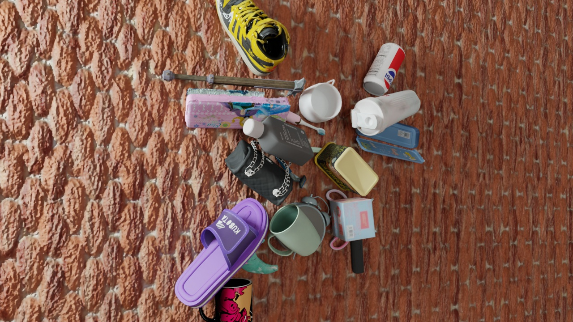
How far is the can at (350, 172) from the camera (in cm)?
101.8
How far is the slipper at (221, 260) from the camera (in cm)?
87.8
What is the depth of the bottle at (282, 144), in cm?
92.5
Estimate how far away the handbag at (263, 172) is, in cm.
91.9
